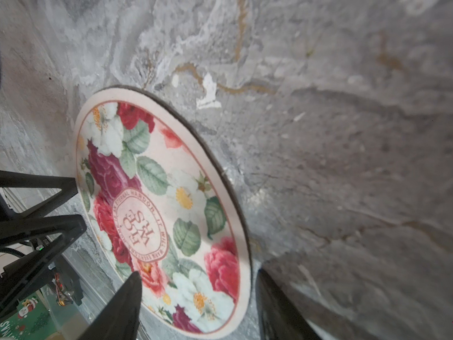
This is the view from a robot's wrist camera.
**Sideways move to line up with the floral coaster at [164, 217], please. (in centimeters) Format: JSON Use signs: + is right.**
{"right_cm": -2.5}

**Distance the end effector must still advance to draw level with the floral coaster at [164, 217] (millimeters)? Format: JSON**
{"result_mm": 36}

